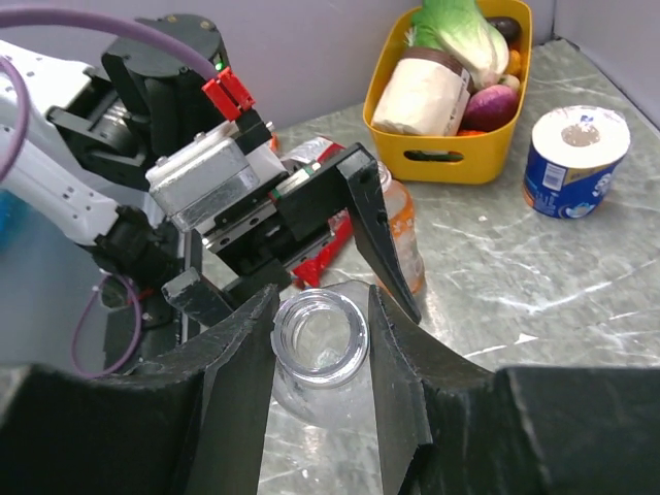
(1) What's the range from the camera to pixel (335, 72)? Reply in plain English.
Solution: 29.5 inches from the camera.
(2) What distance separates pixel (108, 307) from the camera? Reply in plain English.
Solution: 25.5 inches, roughly.
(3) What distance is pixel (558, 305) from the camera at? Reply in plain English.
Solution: Maybe 18.9 inches.
